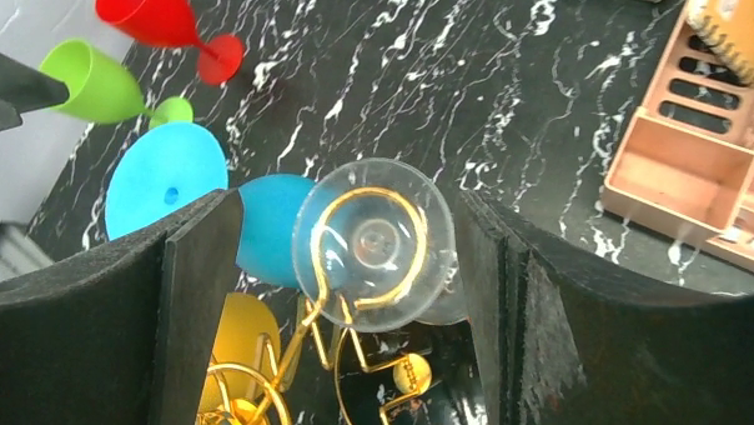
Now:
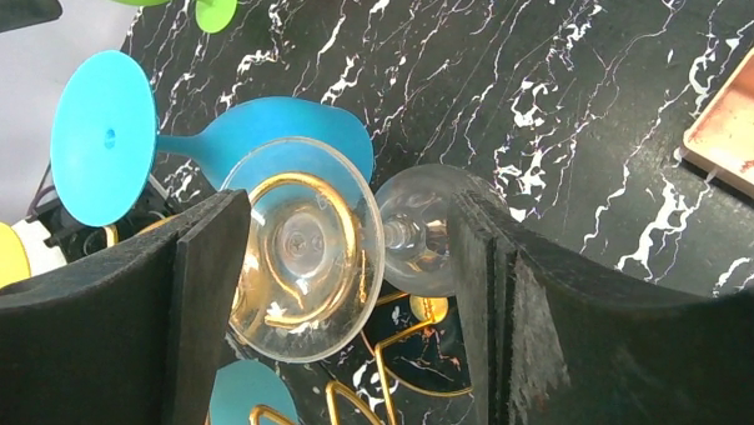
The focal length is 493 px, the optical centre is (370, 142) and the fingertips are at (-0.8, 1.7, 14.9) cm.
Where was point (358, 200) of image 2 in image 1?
[422, 197]
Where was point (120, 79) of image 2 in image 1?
[182, 144]
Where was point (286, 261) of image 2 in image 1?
[361, 258]
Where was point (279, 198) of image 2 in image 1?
[352, 209]
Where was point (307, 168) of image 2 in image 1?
[376, 180]
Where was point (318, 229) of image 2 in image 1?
[389, 228]
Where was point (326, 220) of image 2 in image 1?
[394, 221]
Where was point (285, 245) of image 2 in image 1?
[359, 245]
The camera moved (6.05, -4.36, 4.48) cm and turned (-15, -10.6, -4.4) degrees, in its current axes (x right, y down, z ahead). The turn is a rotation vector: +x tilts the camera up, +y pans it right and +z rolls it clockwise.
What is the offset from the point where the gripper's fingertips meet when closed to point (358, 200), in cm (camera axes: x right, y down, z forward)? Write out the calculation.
Match in image 1: (422, 197)
Lens distortion: small
With the camera's turn undone = (422, 197) rotated by (15, 10.6, 4.4) degrees = (518, 74)
Disparity in x = 518 − 358 = 160 px
Pixels from centre = 518 − 370 = 148 px
Depth = (focal length × move right − pixels from centre × move ahead) ÷ disparity = (493 × 6.05 − 148 × 4.48) ÷ 160 = (2982.65 − 663.04) ÷ 160 = 2319.61 ÷ 160 = 14.5 cm
Right of the camera = (x − centre x) × depth ÷ focal length = (358 − 370) × 14.5 ÷ 493 = -0.4 cm
Down from the camera = (y − centre y) × depth ÷ focal length = (200 − 142) × 14.5 ÷ 493 = 1.7 cm
From the fingertips = (right, down, depth) − fingertips = (-0.4, 1.7, 14.5) − (-0.8, 1.7, 14.9) = (0.4, 0.0, -0.4) cm
Between the fingers? yes
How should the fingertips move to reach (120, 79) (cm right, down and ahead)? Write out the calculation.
Match in image 1: (182, 144)
Lens distortion: small
With the camera's turn undone = (182, 144) rotated by (15, 10.6, 4.4) degrees = (281, 4)
Disparity in x = 281 − 120 = 161 px
Pixels from centre = 281 − 370 = -89 px
Depth = (focal length × move right − pixels from centre × move ahead) ÷ disparity = (493 × 6.05 − (-89) × 4.48) ÷ 161 = (2982.65 − (-398.72)) ÷ 161 = 3381.37 ÷ 161 = 21.0 cm
Right of the camera ≈ -10.8 cm
Down from the camera ≈ -2.7 cm
From the fingertips = (right, down, depth) − fingertips = (-10.8, -2.7, 21.0) − (-0.8, 1.7, 14.9) = (-10.0, -4.4, 6.1) cm
Between the fingers? no
